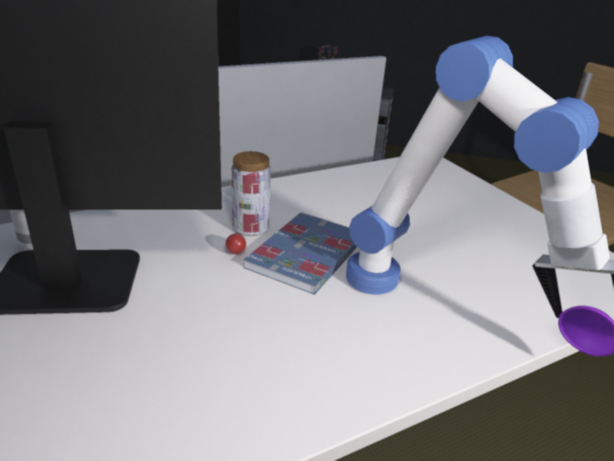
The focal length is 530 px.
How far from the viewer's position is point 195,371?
731 mm

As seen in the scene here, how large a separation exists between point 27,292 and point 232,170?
15.76 inches

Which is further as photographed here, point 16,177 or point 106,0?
point 16,177

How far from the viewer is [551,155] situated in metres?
0.597

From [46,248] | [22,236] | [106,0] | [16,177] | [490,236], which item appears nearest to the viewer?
[106,0]

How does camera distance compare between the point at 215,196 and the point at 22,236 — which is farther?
the point at 22,236

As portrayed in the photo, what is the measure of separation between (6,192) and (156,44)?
0.325 meters

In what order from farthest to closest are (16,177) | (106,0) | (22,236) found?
(22,236), (16,177), (106,0)

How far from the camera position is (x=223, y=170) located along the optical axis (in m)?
1.534

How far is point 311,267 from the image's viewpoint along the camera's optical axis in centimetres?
93.2

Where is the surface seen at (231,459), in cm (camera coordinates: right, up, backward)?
(-8.8, -26.7, -61.7)

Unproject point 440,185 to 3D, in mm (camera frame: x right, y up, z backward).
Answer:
(329, 111, -1304)

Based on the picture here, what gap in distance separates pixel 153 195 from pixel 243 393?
0.332 m

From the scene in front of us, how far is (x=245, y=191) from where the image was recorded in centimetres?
99.1

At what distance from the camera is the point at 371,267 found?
899 mm

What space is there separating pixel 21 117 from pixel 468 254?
0.801 meters

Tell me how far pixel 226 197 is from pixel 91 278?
38.4 centimetres

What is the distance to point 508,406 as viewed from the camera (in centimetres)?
159.2

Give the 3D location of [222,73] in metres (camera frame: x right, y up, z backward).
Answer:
(-0.222, 0.414, -1.394)

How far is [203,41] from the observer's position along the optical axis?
0.711 m

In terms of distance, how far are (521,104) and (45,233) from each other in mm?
692

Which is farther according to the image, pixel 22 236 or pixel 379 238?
pixel 22 236

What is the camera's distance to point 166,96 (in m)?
0.743
